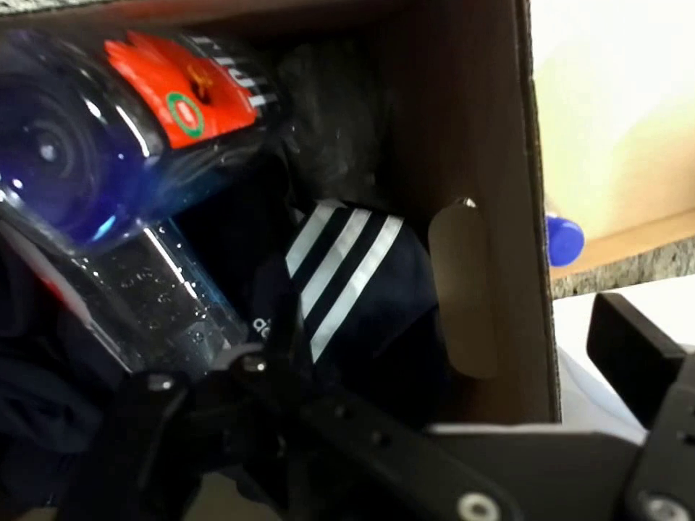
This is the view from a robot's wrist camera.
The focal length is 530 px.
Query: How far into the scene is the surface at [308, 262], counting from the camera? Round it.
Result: Roughly 30 cm from the viewpoint.
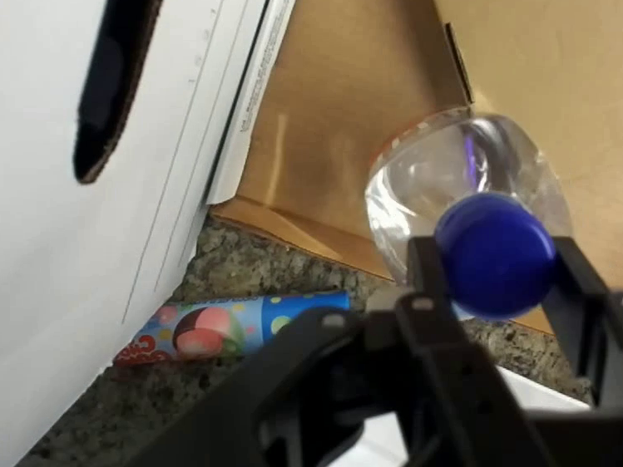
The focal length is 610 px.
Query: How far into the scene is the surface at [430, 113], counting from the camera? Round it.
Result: Roughly 36 cm from the viewpoint.
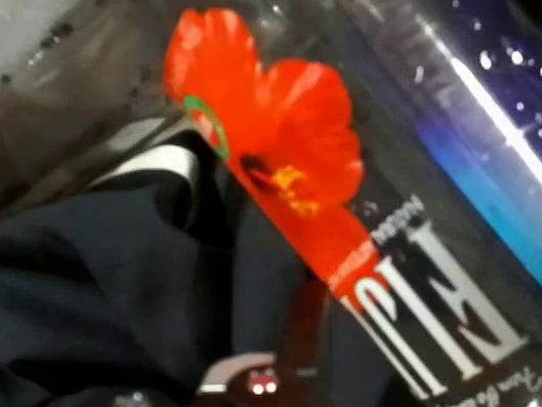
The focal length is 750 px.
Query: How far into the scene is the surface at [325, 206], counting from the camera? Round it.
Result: Roughly 14 cm from the viewpoint.
